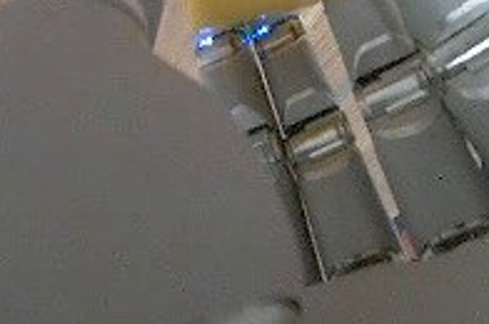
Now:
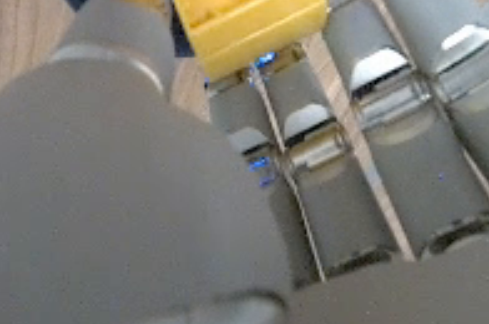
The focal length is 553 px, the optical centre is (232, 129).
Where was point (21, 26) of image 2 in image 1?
out of view
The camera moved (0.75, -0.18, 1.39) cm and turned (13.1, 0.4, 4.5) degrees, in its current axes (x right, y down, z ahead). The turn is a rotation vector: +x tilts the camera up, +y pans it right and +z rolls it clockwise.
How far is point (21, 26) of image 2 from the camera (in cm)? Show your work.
In image 1: out of view, so can't triangulate
Depth: about 28.1 cm
